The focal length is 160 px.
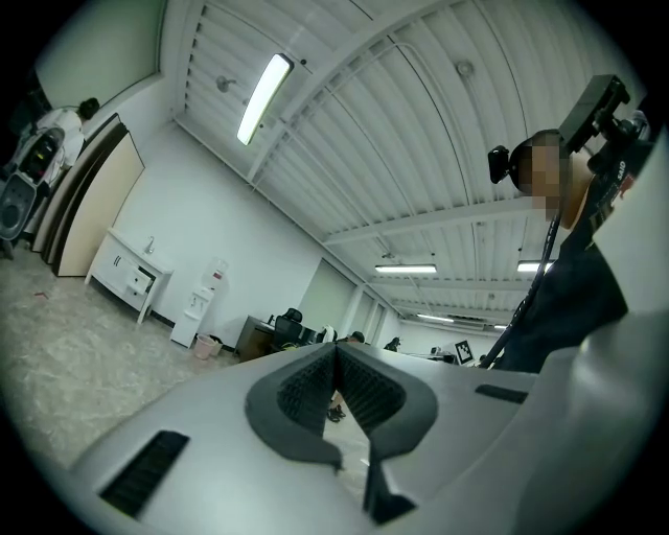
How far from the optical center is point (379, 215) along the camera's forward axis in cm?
233.8

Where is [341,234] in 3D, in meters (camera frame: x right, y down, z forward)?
(0.112, -0.643, 3.128)

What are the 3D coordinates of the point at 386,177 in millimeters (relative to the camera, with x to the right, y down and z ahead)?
(615, -1091, 1720)

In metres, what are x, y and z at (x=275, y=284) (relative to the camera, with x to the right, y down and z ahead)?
(-1.166, 0.357, 2.918)

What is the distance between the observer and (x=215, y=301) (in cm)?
218.0

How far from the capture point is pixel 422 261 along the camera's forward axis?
9.552 ft

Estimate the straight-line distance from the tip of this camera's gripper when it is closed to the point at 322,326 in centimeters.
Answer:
394.8

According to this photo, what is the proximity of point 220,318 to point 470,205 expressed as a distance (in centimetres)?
394.3

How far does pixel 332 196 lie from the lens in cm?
239.1

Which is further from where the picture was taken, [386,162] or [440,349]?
[386,162]

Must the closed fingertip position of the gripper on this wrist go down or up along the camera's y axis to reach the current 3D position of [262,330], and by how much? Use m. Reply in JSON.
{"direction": "down", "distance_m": 0.912}

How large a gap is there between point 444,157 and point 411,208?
810 millimetres

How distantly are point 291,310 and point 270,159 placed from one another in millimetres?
2449

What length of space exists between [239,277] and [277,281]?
713mm

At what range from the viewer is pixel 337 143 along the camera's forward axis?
1.56 m

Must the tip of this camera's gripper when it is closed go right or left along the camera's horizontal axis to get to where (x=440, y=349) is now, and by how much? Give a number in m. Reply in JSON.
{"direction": "right", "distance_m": 0.267}

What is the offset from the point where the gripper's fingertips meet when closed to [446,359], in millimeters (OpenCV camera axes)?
(271, 182, 202)

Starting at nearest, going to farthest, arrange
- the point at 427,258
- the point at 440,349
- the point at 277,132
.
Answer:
the point at 440,349 → the point at 277,132 → the point at 427,258

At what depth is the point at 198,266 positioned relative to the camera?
202.1 centimetres

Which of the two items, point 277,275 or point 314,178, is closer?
point 314,178

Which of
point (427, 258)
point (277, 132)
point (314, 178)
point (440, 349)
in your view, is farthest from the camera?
point (427, 258)

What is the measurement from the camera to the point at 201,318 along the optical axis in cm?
169.5

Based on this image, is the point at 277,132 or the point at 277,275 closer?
the point at 277,132

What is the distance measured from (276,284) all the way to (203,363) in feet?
5.88

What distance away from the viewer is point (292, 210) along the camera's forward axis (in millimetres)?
2947

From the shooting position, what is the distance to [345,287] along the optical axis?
4374mm

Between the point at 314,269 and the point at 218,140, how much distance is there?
3175 millimetres
